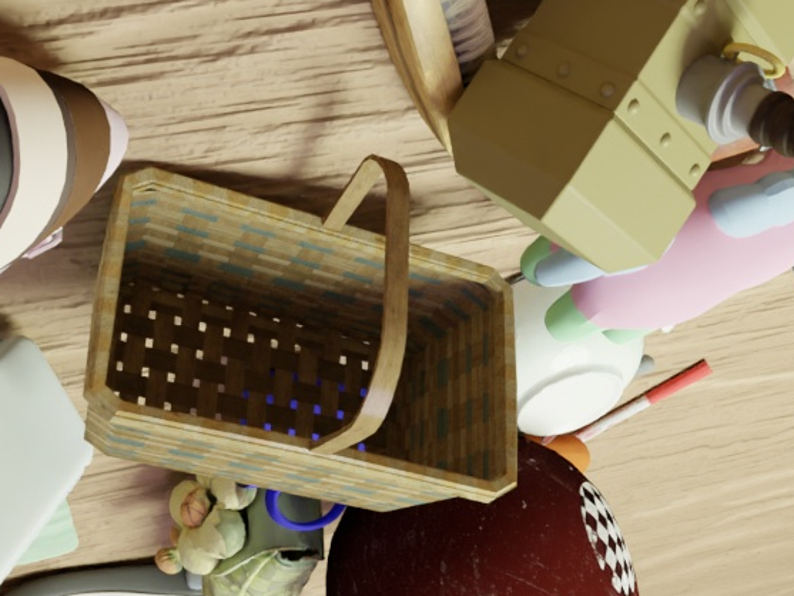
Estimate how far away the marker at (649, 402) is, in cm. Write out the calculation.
Opposite edges: (578, 439), (709, 365)
Physical size across the view ≈ 12.8 cm
Size in pixels = √((709 − 578)² + (439 − 365)²) = 150 px
Focal length ≈ 1310 px
Distance = focal length × physical size ÷ size in pixels = 1310 × 12.8 ÷ 150 = 111.8 cm
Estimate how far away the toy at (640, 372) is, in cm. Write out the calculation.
Opposite edges: (551, 436), (652, 356)
Physical size across the view ≈ 10.3 cm
Size in pixels = √((652 − 551)² + (436 − 356)²) = 129 px
Distance = focal length × physical size ÷ size in pixels = 1310 × 10.3 ÷ 129 = 104.6 cm
